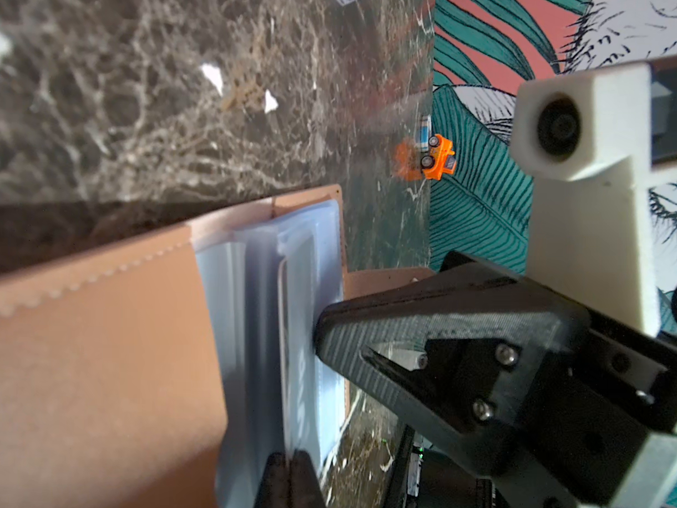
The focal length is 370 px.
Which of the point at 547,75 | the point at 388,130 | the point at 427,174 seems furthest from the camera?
the point at 547,75

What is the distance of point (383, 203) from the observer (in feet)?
0.886

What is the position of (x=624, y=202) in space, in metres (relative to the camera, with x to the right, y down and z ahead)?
(0.088, -0.015, 0.131)

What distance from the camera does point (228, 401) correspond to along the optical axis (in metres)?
0.090

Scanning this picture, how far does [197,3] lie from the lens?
0.082m

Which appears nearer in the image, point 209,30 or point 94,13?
point 94,13

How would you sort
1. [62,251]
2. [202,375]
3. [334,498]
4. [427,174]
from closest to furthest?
1. [62,251]
2. [202,375]
3. [334,498]
4. [427,174]

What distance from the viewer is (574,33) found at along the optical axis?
1.808 feet

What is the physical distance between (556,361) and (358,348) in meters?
0.066

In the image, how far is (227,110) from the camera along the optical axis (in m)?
0.094

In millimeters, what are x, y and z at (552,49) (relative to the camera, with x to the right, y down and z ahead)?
(286, -261, 561)

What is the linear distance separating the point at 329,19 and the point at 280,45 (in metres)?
0.053

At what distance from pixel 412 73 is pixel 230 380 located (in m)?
0.344

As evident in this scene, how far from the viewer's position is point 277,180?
4.75 inches

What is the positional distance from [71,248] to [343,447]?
180mm

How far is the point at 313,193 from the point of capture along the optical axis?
0.459 ft

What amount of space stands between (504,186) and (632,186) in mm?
506

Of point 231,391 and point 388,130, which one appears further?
point 388,130

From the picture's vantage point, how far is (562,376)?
0.141 metres

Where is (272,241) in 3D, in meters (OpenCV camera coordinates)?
(-0.018, -0.003, 0.097)

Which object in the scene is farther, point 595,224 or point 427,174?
point 427,174

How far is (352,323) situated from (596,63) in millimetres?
592

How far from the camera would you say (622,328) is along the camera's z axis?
136 millimetres
